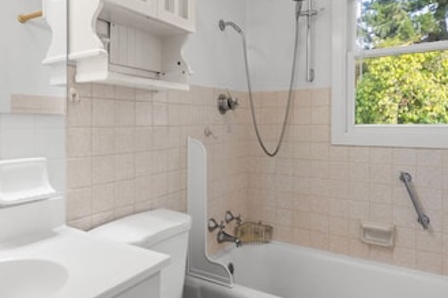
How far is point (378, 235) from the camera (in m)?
1.917
